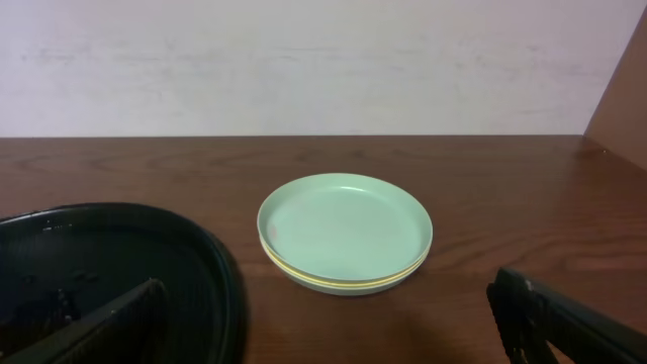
distance from camera to the surface at [557, 347]?
Answer: 64 millimetres
The surface at [412, 253] is less than 200 millimetres from camera, true?
Answer: no
In terms of distance to the camera, which is greater: the surface at [43, 87] or the surface at [370, 186]?
Answer: the surface at [43, 87]
What depth would a depth sensor at the camera report for the surface at [565, 340]?
Answer: 63 millimetres
